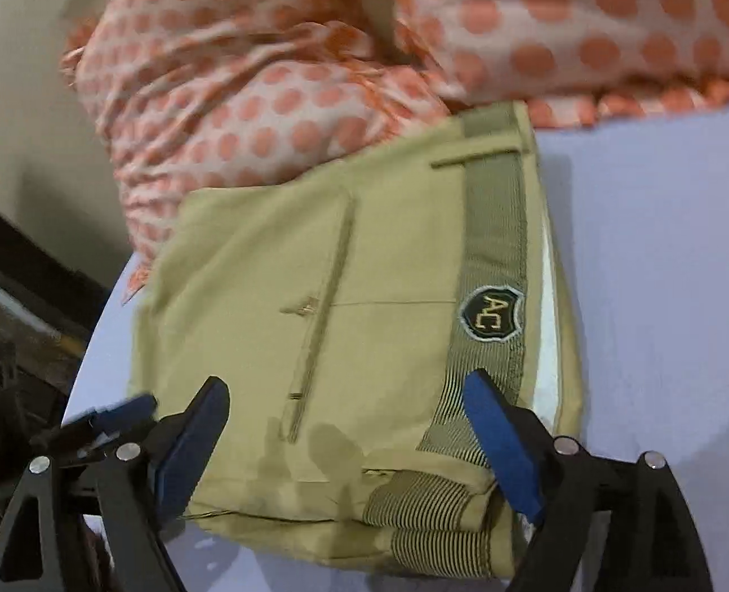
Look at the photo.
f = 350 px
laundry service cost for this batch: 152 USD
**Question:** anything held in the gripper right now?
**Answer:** Nothing gripped, jaws are open

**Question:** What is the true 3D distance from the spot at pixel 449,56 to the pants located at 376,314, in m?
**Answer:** About 0.180 meters.

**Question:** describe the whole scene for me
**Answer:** A folded khaki garment with a zipper, a striped band and a dark badge lies on a pale lavender sheet. Pillows with an orange polka-dot pattern are behind it. Two black gripper jaws with blue pads reach in from the bottom of the view.

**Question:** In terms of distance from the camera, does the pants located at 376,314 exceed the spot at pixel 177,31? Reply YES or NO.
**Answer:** NO

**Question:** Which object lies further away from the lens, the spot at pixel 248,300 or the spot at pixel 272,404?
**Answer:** My answer is the spot at pixel 248,300.

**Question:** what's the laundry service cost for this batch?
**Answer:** The laundry service cost is 152 USD.

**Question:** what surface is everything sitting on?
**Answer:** It's all on what looks like a bed with a pale lavender sheet.

